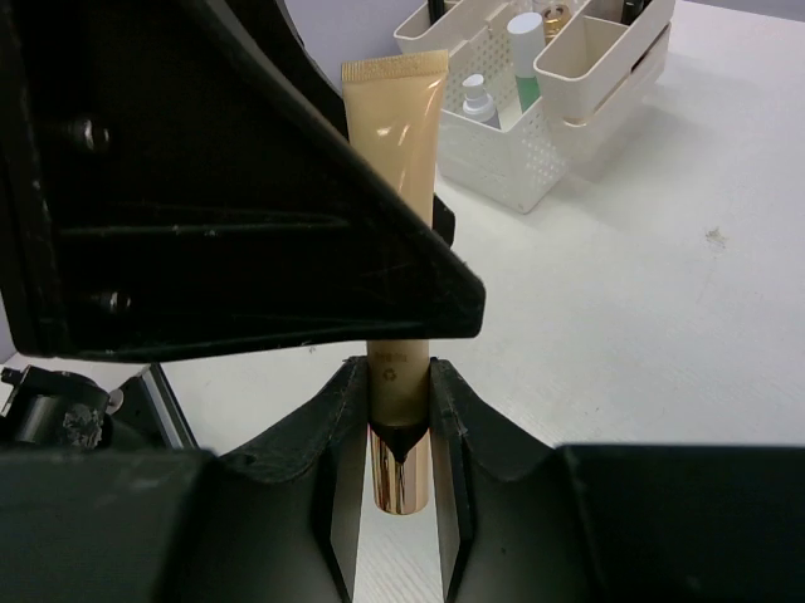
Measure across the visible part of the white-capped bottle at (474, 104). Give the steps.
Physical size ≈ 2.7 cm
Opposite edges: (463, 108), (493, 99)
Apparent size = √((493 - 463)² + (108 - 99)²) = 31 px
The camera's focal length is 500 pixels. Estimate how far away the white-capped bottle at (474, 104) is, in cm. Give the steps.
Depth = focal length · physical size / apparent size = 500 · 2.7 / 31 = 43.5 cm
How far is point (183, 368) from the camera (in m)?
0.52
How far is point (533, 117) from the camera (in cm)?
39.4
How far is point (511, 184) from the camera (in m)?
0.44
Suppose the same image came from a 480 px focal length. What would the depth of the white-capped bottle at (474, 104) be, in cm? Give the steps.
Depth = focal length · physical size / apparent size = 480 · 2.7 / 31 = 41.8 cm
